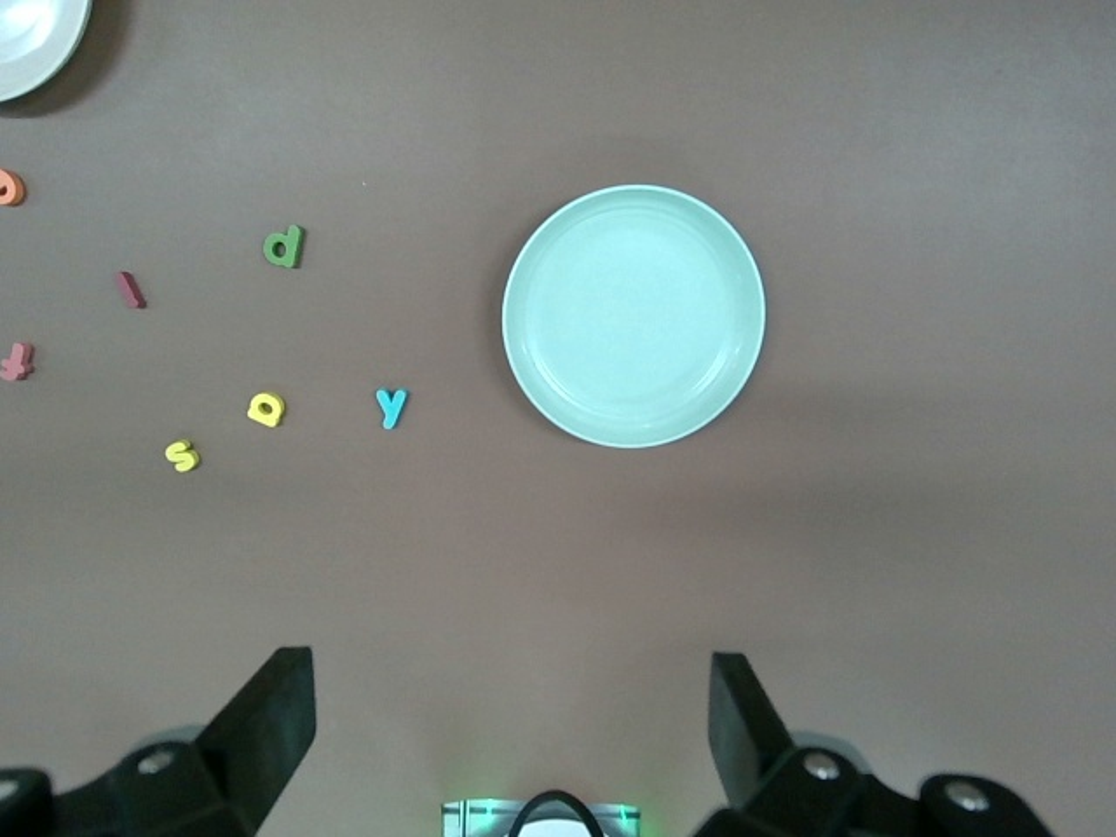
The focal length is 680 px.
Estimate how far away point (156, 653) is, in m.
0.616
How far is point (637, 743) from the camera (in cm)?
65.1
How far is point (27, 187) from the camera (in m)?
0.503
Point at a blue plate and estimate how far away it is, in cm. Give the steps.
Location: (633, 297)
Edges: (633, 185), (633, 447)
Span in the image = 447 - 185 = 262 px
Physical span ≈ 19.9 cm
Distance from the camera = focal length × physical span / span in the image = 680 × 19.9 / 262 = 51.6 cm
